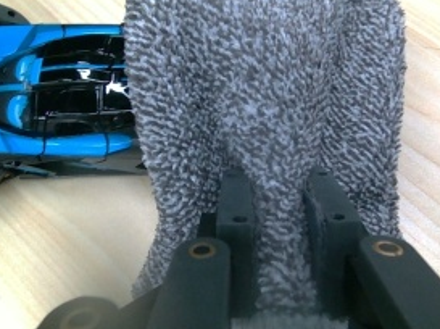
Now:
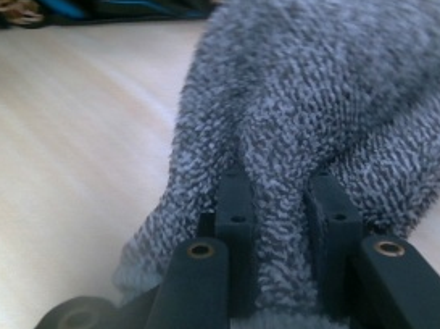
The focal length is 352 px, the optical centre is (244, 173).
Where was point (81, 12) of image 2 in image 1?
[46, 170]
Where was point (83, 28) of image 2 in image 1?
[49, 179]
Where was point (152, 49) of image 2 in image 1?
[115, 206]
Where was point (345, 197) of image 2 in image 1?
on the gripper
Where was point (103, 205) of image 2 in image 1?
out of view
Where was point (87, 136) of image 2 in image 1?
[51, 305]
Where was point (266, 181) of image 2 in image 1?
moved
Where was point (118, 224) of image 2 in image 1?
out of view
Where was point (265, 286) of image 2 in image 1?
moved
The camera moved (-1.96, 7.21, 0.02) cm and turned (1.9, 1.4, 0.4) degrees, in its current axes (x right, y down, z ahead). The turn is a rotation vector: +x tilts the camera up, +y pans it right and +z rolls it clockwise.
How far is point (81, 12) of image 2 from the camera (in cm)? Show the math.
In image 1: (46, 170)
Lens distortion: small
Without the rotation = (46, 170) rotated by (-1.9, -1.4, -0.4) degrees = (34, 183)
Parallax in y = 183 - 12 = 171 px
Pixels from centre = 183 - 173 = 10 px
Depth = (focal length · move down - pixels from centre · move ahead) / parallax = (352 · 7.21 - 10 · 0.02) / 171 = (2537.92 - 0.2) / 171 = 2537.72 / 171 = 14.8 cm
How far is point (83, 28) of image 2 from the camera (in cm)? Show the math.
In image 1: (49, 179)
Lens distortion: small
Without the rotation = (49, 179) rotated by (-1.9, -1.4, -0.4) degrees = (37, 192)
Parallax in y = 192 - 28 = 164 px
Pixels from centre = 192 - 173 = 19 px
Depth = (focal length · move down - pixels from centre · move ahead) / parallax = (352 · 7.21 - 19 · 0.02) / 164 = (2537.92 - 0.38) / 164 = 2537.54 / 164 = 15.5 cm
